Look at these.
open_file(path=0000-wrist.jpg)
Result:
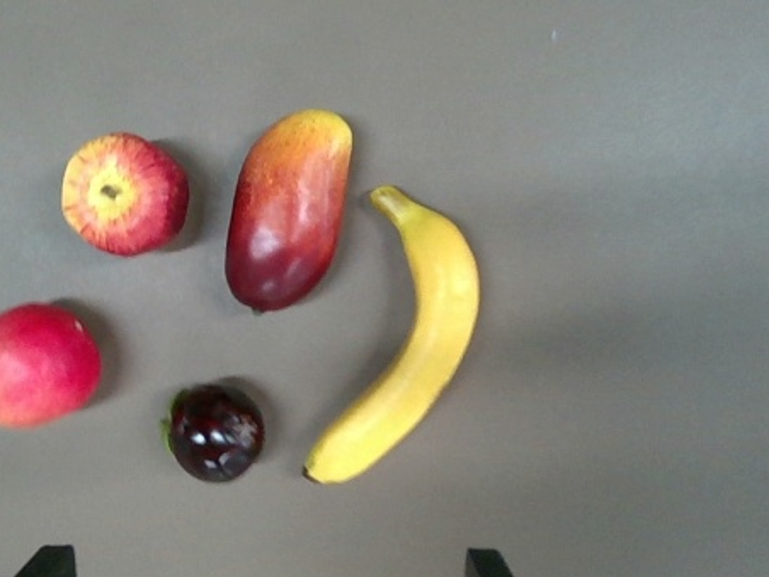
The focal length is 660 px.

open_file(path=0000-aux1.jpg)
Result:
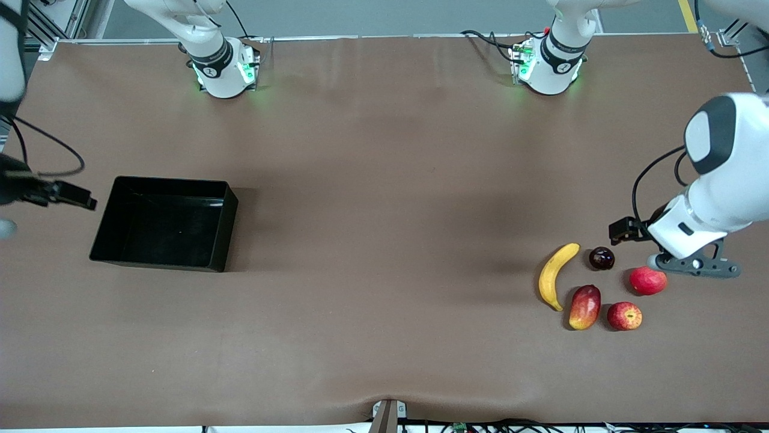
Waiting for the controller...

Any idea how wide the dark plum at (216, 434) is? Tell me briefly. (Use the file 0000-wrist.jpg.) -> It measures about 6.1 centimetres.
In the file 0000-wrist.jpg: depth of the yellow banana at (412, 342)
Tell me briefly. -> The depth is 39.8 centimetres.
